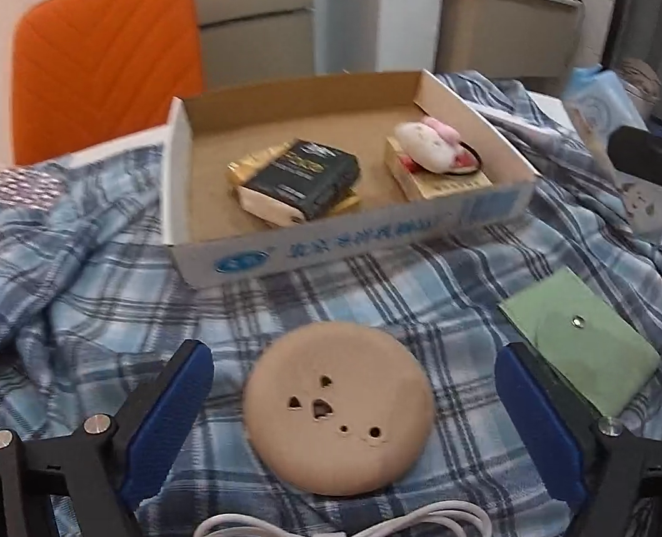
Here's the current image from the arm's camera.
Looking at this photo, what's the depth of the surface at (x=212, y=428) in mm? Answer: 159 mm
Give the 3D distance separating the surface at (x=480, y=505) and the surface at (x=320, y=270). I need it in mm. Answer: 157 mm
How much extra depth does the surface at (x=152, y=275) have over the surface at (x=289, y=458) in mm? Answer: 90 mm
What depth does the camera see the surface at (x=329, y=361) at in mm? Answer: 167 mm
